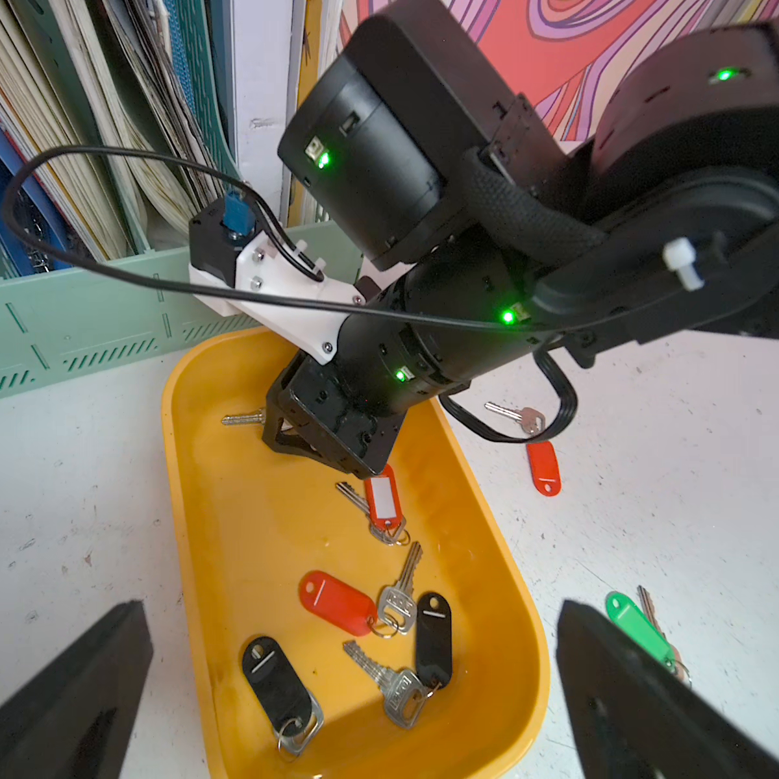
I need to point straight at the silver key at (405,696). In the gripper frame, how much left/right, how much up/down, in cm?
Move the gripper 3.2 cm right and 17.1 cm down.

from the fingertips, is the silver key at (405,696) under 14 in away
Yes

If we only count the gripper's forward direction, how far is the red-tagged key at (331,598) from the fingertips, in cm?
11.9 cm.

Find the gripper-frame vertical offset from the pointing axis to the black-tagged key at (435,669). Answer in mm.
Go 166 mm down.

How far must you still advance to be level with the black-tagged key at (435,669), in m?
Roughly 0.094 m ahead of the tips.

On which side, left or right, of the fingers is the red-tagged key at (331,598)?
For the red-tagged key at (331,598), it's left.

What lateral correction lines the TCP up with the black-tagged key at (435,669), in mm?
Something like 50 mm right.

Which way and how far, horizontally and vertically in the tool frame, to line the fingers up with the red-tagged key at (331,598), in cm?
Go 1.1 cm left and 14.1 cm down.

